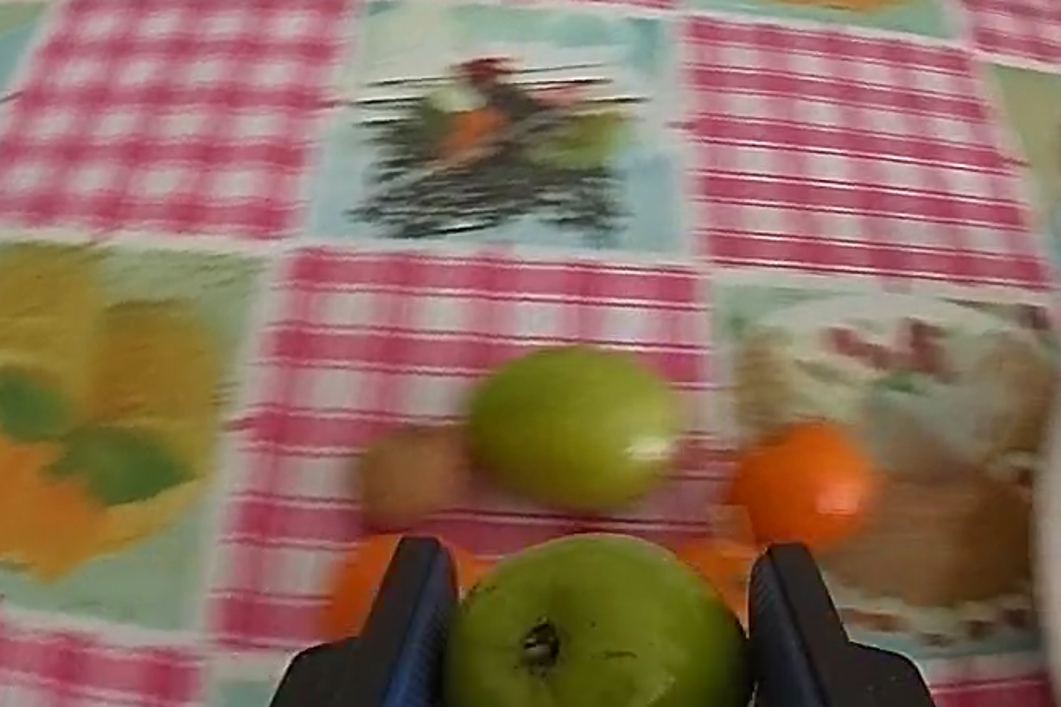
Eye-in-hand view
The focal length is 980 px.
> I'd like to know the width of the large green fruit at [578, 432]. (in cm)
about 5.0 centimeters
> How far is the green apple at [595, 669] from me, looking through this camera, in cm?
about 9.5 centimeters
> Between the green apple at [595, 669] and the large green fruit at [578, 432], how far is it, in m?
about 0.124 meters
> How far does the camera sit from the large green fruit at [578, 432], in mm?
about 219 millimeters
